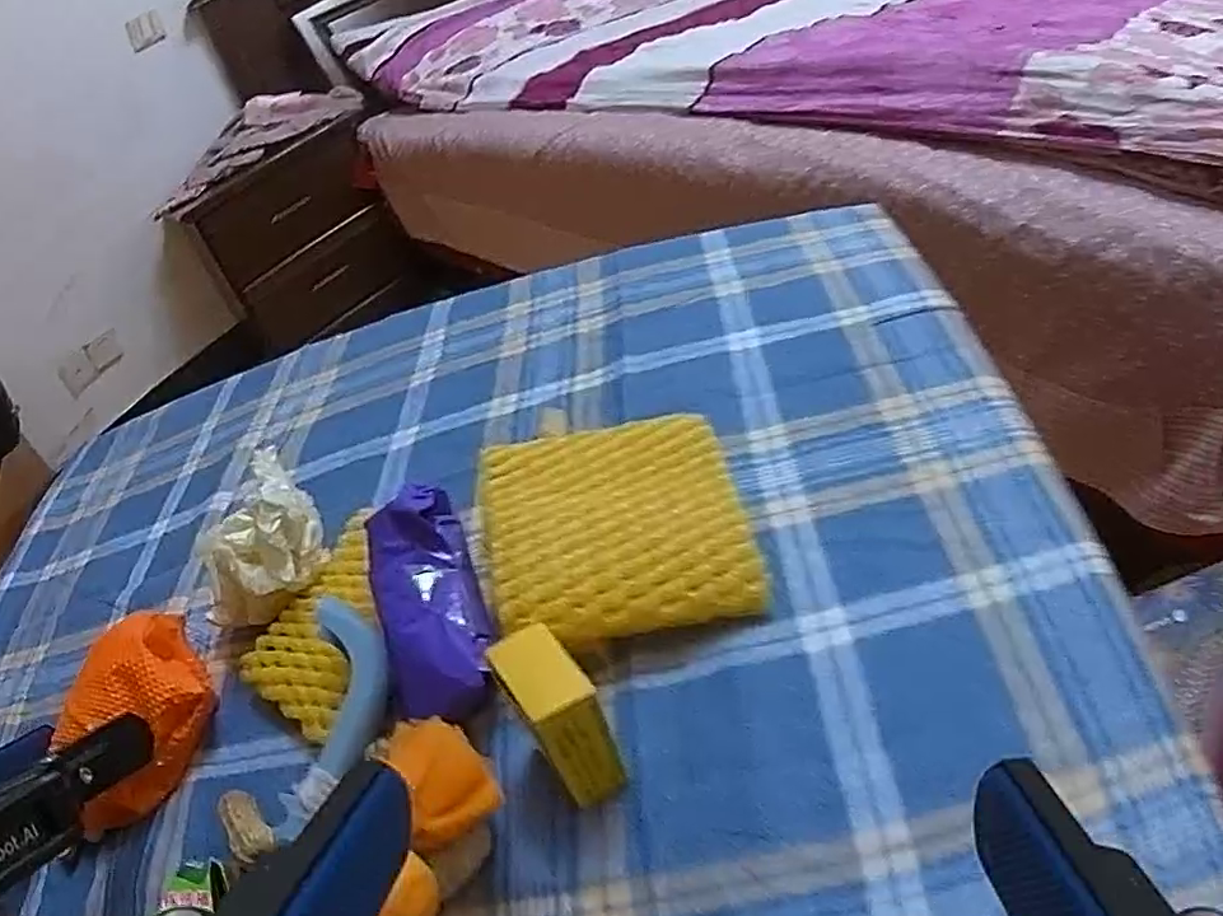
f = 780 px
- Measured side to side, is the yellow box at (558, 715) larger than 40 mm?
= no
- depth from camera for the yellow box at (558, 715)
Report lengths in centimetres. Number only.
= 16.4
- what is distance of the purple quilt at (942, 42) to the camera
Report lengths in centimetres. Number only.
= 69.0
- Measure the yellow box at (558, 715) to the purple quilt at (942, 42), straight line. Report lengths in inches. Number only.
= 33.6
